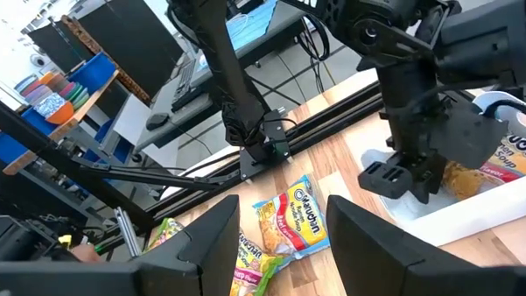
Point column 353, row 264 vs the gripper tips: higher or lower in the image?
In the image, point column 353, row 264 appears lower than the gripper tips.

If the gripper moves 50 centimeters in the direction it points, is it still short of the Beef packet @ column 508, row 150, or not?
no

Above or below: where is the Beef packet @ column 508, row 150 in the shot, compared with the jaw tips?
In the shot, the Beef packet @ column 508, row 150 is above the jaw tips.

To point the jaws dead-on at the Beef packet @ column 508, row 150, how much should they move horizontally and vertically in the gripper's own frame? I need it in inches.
The gripper should go 11.0 inches to the right and 1.9 inches down.

